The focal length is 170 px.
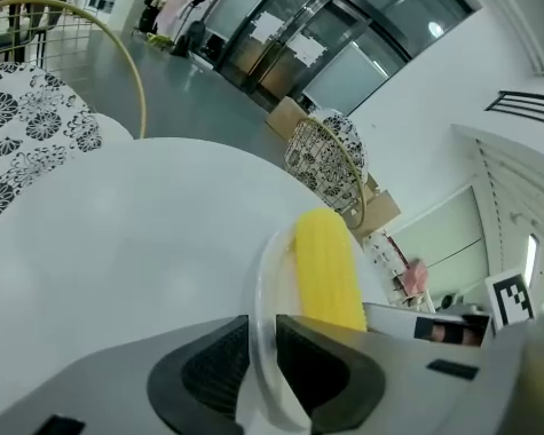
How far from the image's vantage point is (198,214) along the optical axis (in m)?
0.13

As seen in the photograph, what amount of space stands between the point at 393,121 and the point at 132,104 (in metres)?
3.62

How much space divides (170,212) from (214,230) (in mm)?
37

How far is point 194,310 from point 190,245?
4.4 cm

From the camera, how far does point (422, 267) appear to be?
10.692 ft

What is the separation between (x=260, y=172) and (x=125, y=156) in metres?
0.15

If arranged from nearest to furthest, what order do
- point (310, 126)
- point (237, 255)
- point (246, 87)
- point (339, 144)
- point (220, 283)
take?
1. point (220, 283)
2. point (237, 255)
3. point (339, 144)
4. point (310, 126)
5. point (246, 87)

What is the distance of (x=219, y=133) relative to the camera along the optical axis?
195.5 centimetres

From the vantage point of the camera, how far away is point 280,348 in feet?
0.30

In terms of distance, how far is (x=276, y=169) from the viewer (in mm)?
246

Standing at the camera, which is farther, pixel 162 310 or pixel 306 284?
pixel 306 284

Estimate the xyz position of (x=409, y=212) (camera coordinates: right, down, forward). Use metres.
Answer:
(2.824, -0.151, 3.069)

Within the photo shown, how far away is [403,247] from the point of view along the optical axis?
3.47 meters

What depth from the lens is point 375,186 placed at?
2.46 meters

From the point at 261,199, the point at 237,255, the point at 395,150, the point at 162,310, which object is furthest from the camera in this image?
the point at 395,150

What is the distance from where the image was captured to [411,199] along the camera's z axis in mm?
2935

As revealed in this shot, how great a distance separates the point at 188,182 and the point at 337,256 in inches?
5.61

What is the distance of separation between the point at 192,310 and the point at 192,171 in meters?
0.12

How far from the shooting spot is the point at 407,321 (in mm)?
116

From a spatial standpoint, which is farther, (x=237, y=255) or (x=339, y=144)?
(x=339, y=144)

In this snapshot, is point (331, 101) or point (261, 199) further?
point (331, 101)

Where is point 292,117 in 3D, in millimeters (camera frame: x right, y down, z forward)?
(336, -1604, 2585)

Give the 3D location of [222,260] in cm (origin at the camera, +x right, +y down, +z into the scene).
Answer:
(-3.7, 3.2, 12.3)
